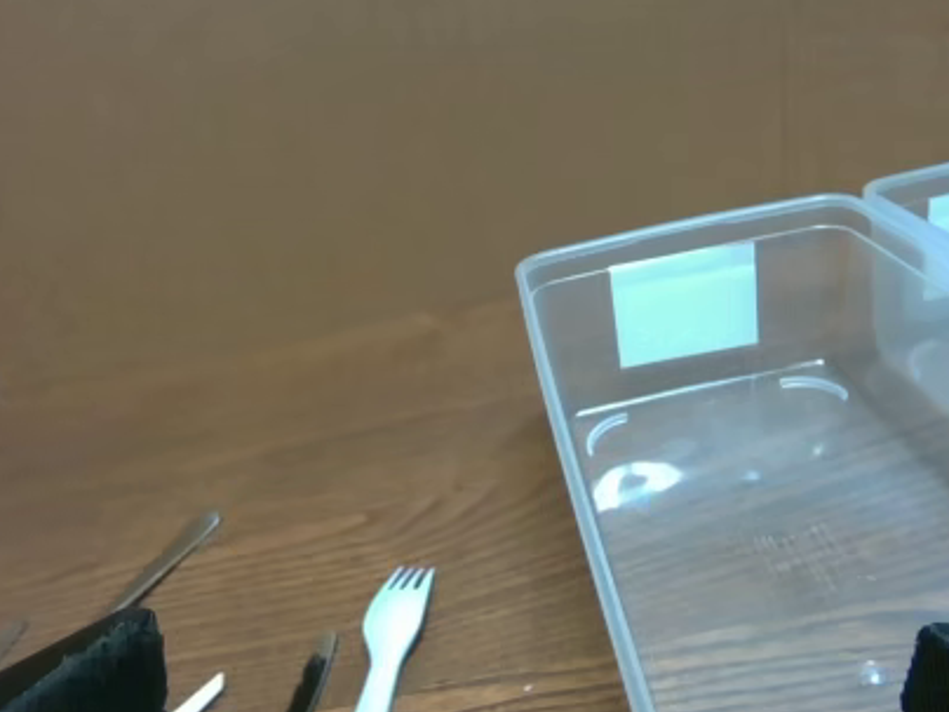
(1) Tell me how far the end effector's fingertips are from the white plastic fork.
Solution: Estimated at 248 millimeters.
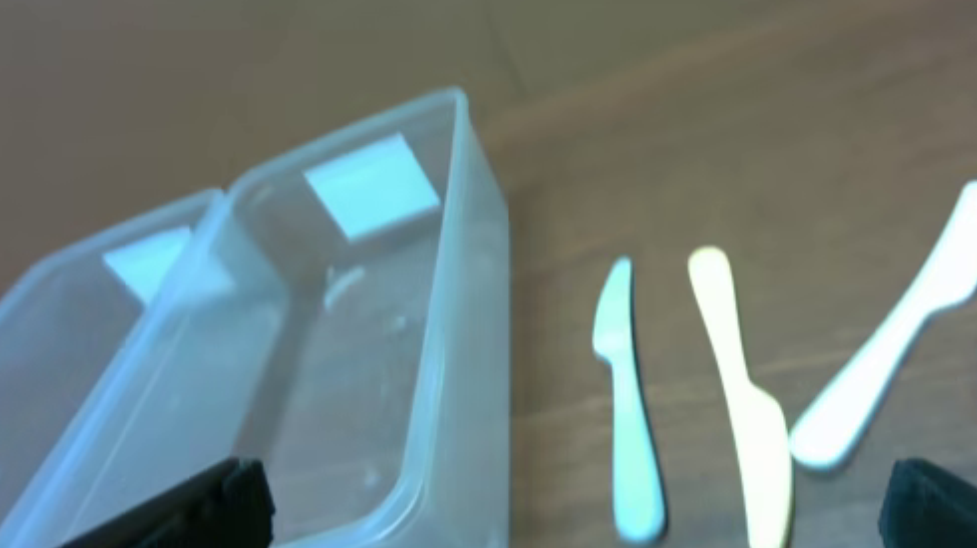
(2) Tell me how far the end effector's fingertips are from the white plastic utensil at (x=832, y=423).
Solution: Estimated at 211 millimeters.
